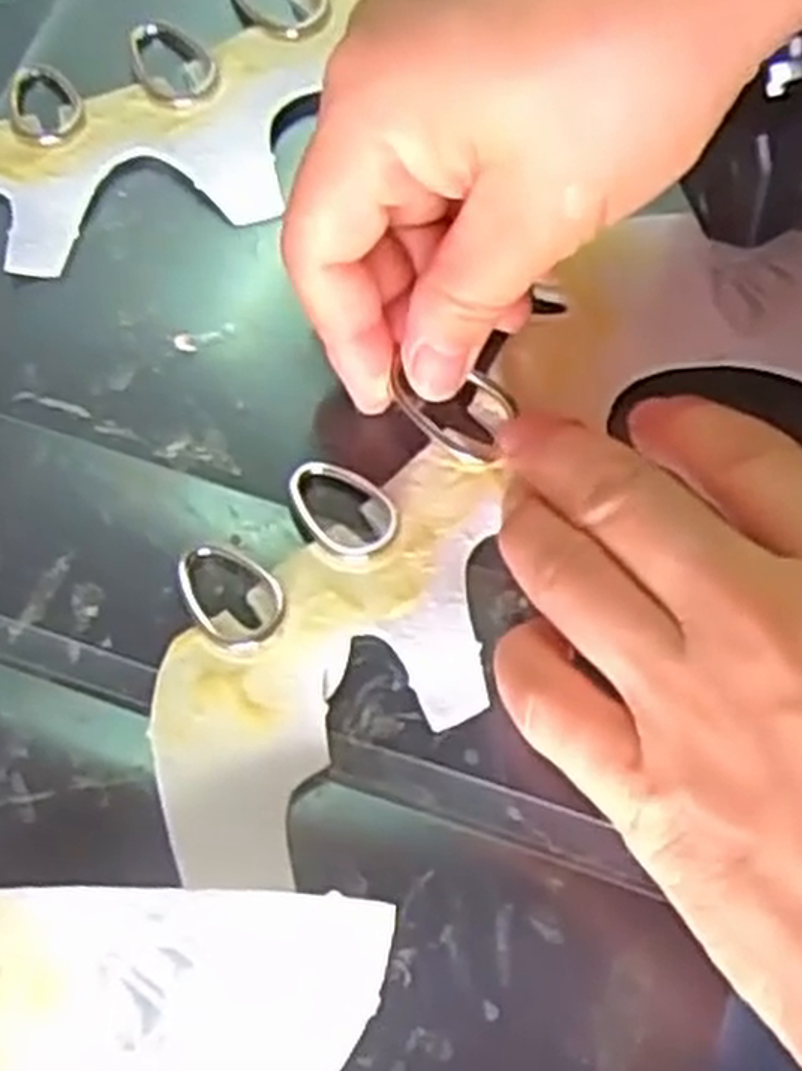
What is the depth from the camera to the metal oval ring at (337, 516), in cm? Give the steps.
Opposite edges: (292, 512), (398, 512)
Real span across the view: about 2.4 cm
Apparent span = 398 - 292 = 106 px
Focal length: about 1170 px
Depth = focal length * real span / apparent span = 1170 * 2.4 / 106 = 26.5 cm
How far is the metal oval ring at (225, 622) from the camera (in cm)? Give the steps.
Opposite edges: (182, 595), (285, 595)
Real span across the view: about 2.2 cm
Apparent span = 285 - 182 = 103 px
Depth = focal length * real span / apparent span = 1170 * 2.2 / 103 = 25.0 cm
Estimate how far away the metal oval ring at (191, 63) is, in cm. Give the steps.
Opposite edges: (131, 64), (216, 64)
Real span across the view: about 2.3 cm
Apparent span = 216 - 131 = 85 px
Depth = focal length * real span / apparent span = 1170 * 2.3 / 85 = 31.7 cm
